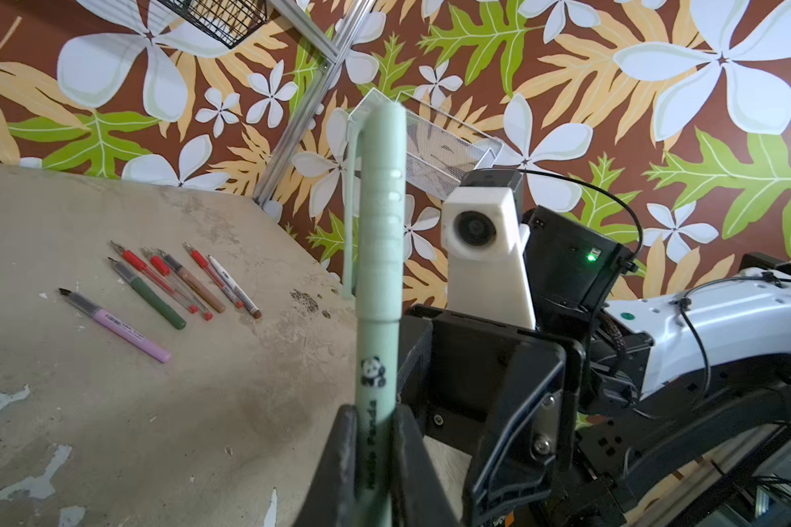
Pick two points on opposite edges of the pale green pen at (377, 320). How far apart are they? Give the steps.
Physical span ≈ 1.1 cm
Edges: (357, 320), (399, 320)
Span in pixels = 399 - 357 = 42 px
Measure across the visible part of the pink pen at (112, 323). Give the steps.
Physical span ≈ 12.4 cm
Edges: (59, 288), (168, 360)
Span in pixels = sqrt((168 - 59)^2 + (360 - 288)^2) = 131 px
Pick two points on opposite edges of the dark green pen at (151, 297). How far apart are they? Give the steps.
Physical span ≈ 12.1 cm
Edges: (111, 258), (183, 328)
Span in pixels = sqrt((183 - 111)^2 + (328 - 258)^2) = 100 px
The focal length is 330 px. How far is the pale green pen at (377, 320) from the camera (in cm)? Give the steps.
Distance = focal length * physical span / span in pixels = 330 * 1.1 / 42 = 8.6 cm
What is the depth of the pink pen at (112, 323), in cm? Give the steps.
Distance = focal length * physical span / span in pixels = 330 * 12.4 / 131 = 31.2 cm
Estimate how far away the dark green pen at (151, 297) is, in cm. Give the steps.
Distance = focal length * physical span / span in pixels = 330 * 12.1 / 100 = 39.9 cm
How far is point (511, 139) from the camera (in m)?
0.659
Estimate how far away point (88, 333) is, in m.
0.313
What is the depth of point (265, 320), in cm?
48.4
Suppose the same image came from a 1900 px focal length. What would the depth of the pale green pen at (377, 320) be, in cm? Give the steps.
Distance = focal length * physical span / span in pixels = 1900 * 1.1 / 42 = 49.8 cm
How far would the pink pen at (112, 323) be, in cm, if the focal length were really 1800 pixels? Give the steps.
Distance = focal length * physical span / span in pixels = 1800 * 12.4 / 131 = 170.4 cm
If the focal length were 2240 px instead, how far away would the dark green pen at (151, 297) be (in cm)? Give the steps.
Distance = focal length * physical span / span in pixels = 2240 * 12.1 / 100 = 271.0 cm
